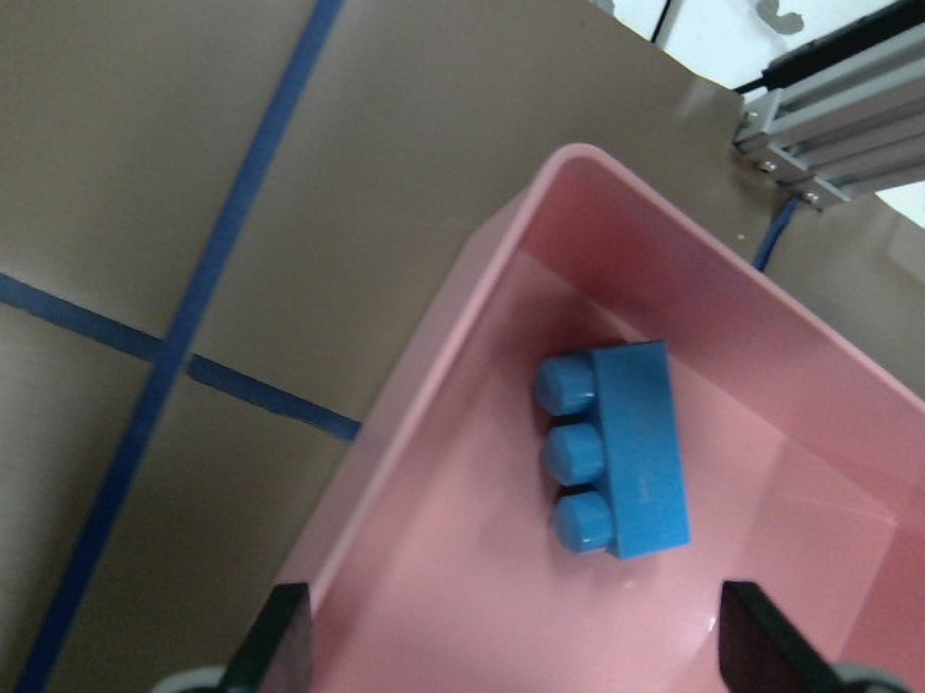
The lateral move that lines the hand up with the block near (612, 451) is 5.4 centimeters right.
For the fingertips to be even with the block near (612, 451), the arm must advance 14.7 centimeters.
